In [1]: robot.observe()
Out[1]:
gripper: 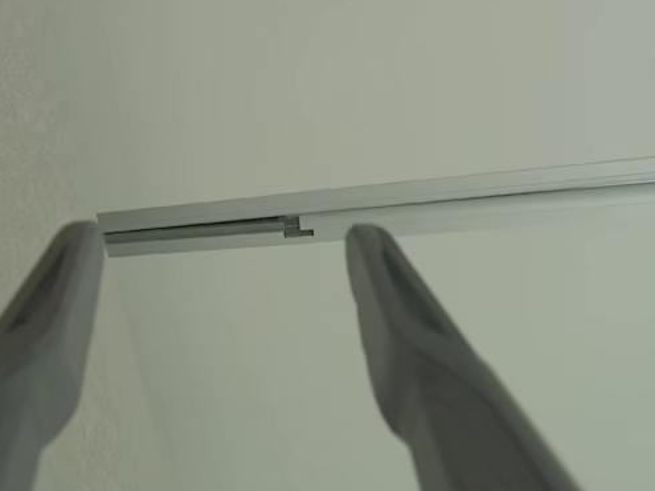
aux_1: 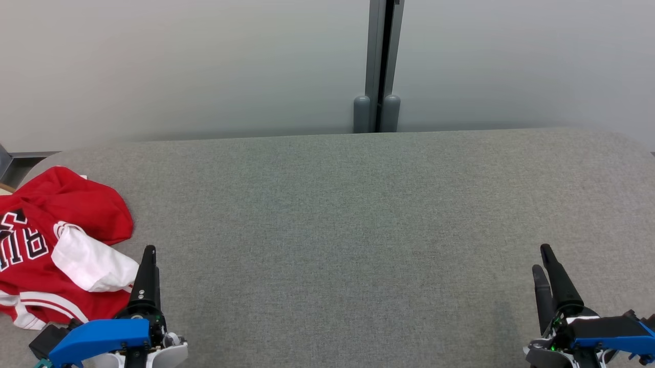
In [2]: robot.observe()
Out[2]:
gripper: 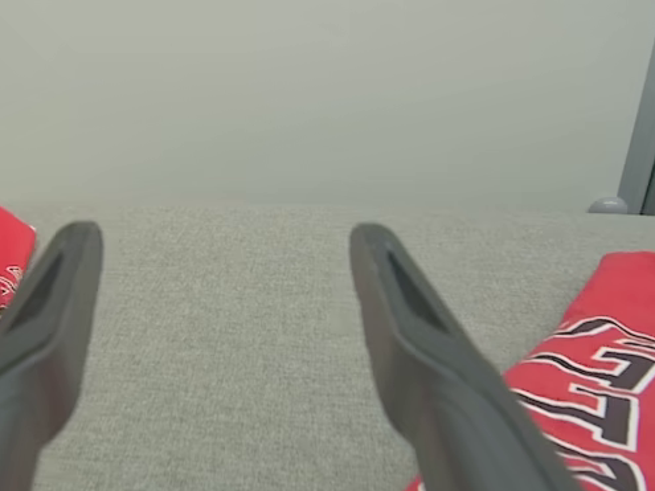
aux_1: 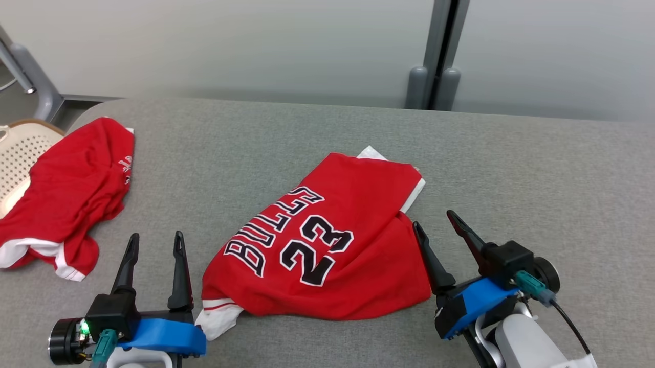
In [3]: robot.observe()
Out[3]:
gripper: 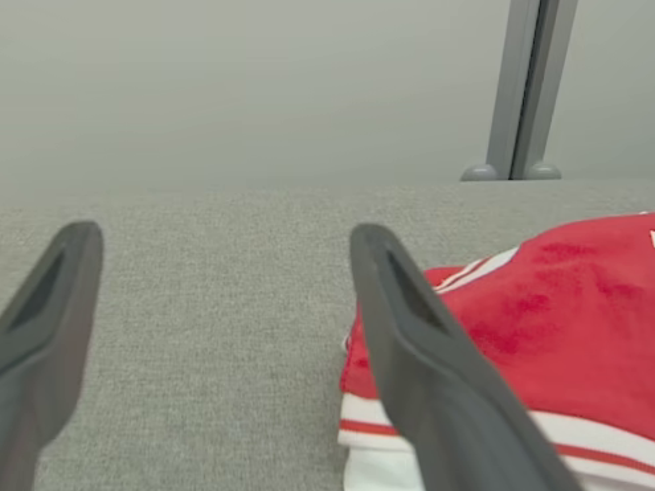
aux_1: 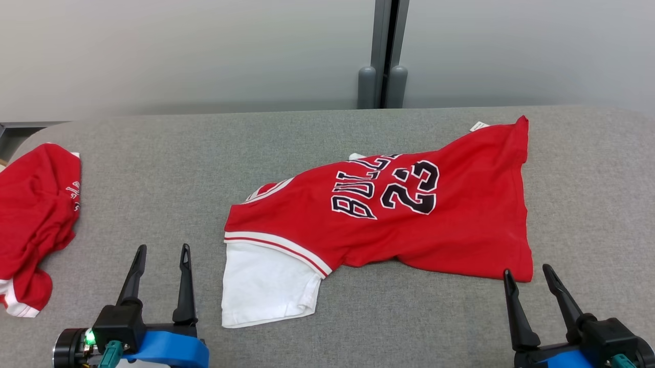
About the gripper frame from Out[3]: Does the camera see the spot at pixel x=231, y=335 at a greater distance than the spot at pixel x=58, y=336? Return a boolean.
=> true
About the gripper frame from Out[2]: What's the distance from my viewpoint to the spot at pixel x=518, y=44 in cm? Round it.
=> 67 cm
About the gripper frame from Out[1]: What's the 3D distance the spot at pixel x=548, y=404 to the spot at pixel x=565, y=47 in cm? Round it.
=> 48 cm
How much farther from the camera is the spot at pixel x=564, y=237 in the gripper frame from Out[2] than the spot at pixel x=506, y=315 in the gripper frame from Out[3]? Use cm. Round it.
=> 17 cm
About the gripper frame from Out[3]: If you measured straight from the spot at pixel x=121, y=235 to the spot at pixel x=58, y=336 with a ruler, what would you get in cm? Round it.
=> 31 cm
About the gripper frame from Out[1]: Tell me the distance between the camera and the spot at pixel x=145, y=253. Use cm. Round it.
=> 78 cm
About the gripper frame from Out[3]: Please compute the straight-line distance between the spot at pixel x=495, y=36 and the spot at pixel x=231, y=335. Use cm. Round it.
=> 51 cm
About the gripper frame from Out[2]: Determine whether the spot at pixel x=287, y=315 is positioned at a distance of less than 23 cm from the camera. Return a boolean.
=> false
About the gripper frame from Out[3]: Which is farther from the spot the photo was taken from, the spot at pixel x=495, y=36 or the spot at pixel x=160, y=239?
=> the spot at pixel x=495, y=36
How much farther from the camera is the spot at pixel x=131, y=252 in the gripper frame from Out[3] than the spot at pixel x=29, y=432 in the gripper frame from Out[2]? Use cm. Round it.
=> 28 cm
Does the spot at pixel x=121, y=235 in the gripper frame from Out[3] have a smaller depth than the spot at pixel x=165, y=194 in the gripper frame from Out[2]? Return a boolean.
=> true
